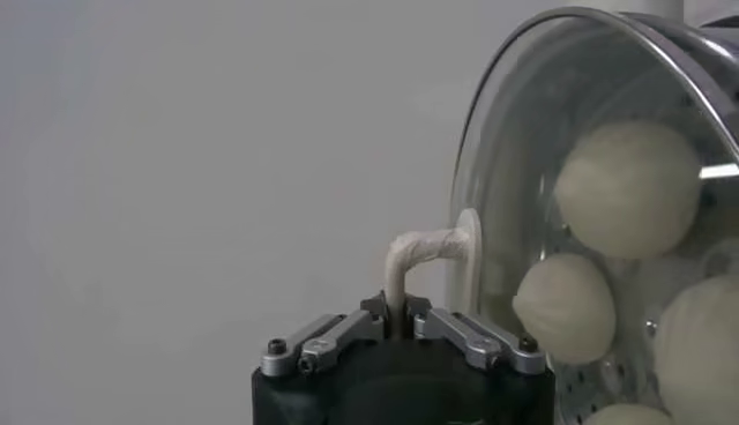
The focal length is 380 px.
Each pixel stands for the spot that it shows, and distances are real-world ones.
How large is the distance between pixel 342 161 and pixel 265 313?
215 mm

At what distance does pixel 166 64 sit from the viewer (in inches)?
17.81

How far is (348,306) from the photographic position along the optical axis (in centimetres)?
48.7

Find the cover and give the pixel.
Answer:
(508, 174)

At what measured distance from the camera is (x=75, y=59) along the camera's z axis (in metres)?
0.44

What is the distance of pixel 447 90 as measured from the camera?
0.48 metres

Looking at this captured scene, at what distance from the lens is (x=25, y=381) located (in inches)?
18.21

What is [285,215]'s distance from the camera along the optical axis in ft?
1.55

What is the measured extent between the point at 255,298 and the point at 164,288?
113 mm

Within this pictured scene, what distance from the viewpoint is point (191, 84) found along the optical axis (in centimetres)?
45.6

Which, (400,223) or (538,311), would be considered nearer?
(538,311)

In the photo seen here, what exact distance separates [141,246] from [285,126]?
0.757ft

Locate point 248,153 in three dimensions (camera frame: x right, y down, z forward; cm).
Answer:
(-15.0, -7.5, 46.6)

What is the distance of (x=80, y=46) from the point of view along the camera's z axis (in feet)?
1.45

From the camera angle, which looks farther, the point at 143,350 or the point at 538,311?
the point at 143,350

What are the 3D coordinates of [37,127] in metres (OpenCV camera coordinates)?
(-0.394, -0.102, 0.444)

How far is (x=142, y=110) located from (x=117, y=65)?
59 mm

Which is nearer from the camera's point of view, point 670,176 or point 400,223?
point 670,176
